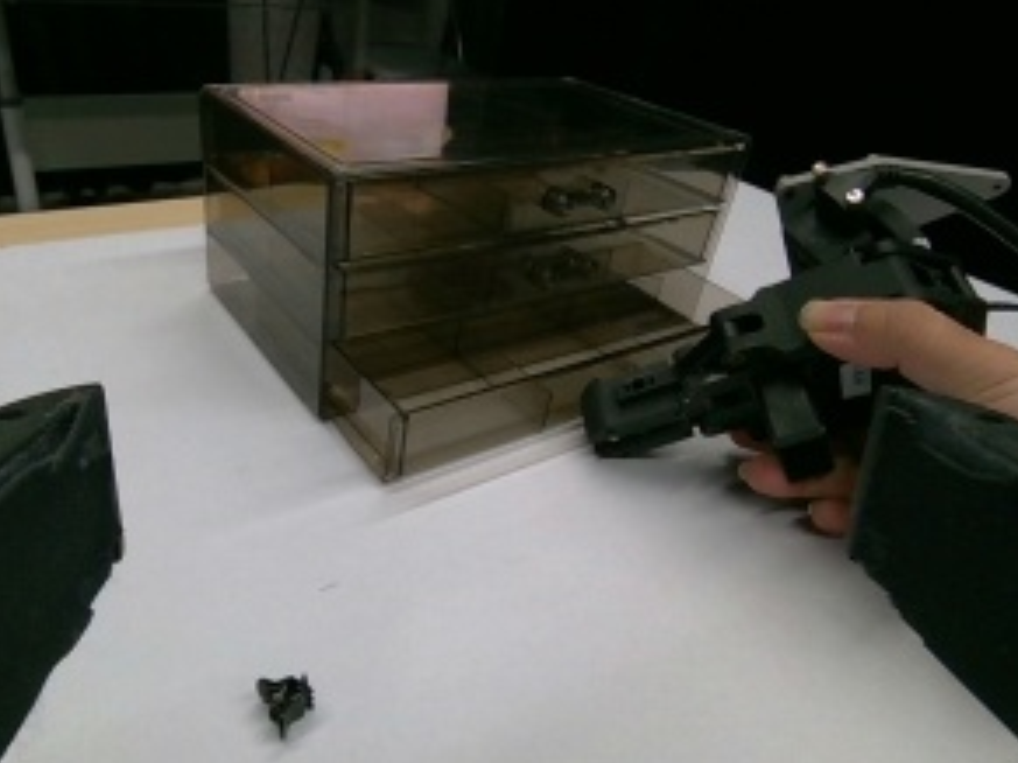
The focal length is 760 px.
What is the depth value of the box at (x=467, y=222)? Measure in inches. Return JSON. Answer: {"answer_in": 11.9}
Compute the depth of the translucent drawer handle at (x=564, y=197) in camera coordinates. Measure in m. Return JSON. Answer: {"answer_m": 0.325}
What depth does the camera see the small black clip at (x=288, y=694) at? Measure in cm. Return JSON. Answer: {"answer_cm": 20.2}
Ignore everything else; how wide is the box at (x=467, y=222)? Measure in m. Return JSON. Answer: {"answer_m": 0.259}
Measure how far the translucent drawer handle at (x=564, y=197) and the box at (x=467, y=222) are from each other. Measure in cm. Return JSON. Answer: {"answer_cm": 5.1}
